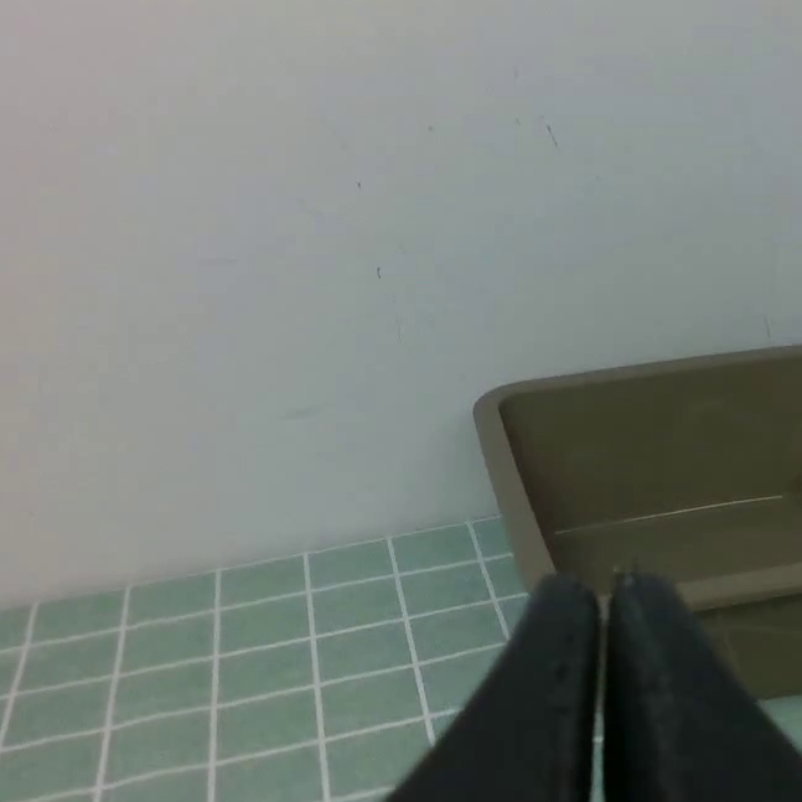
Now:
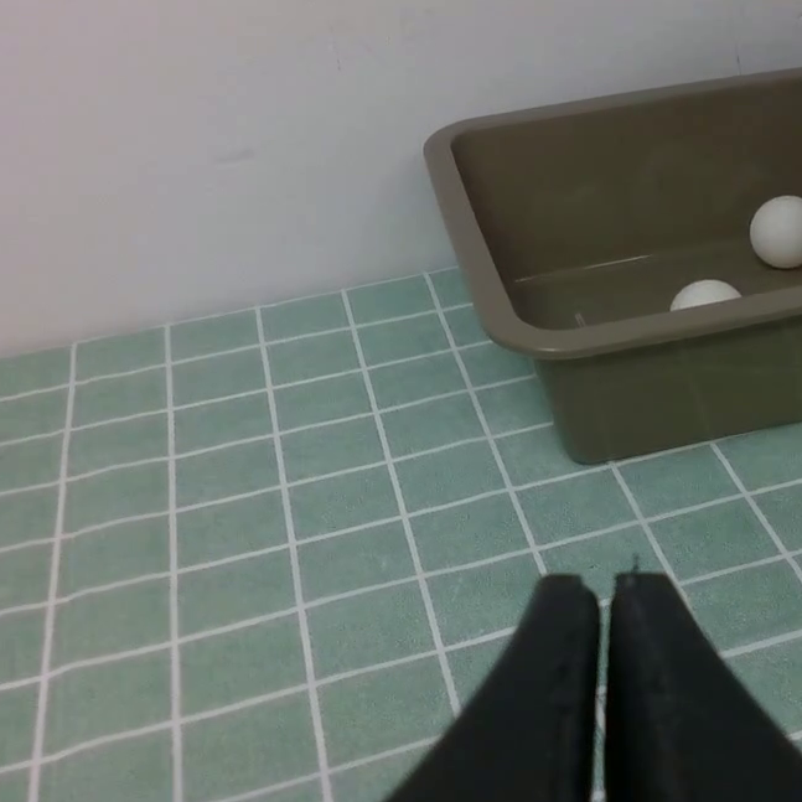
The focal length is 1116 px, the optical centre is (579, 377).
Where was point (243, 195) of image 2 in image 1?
[302, 447]
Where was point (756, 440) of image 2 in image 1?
[794, 706]
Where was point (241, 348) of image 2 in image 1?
[288, 595]
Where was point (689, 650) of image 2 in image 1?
on the gripper
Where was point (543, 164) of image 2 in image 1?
[586, 423]
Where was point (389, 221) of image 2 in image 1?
[437, 473]
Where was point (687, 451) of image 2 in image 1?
hidden
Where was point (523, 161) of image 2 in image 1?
[567, 421]
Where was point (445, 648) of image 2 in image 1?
out of view
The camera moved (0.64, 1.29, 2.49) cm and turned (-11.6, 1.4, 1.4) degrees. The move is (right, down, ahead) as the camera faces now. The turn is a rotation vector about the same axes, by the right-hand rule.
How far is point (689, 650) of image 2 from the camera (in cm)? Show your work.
Same point in image 1: it moves with the camera, so can't triangulate
Depth by eye ≈ 9.6 cm
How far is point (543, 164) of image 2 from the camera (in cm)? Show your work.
Same point in image 1: (586, 423)
Lens distortion: small
Corrected for the turn = (586, 423) rotated by (11.6, -1.4, -1.4) degrees = (557, 196)
Disparity in y = 196 − 164 = 32 px
Pixels from centre = 196 − 377 = -181 px
Depth = (focal length × move down − pixels from centre × move ahead) / disparity = (1116 × 1.29 − (-181) × 2.49) / 32 = (1439.64 − (-450.69)) / 32 = 1890.33 / 32 = 59.1 cm
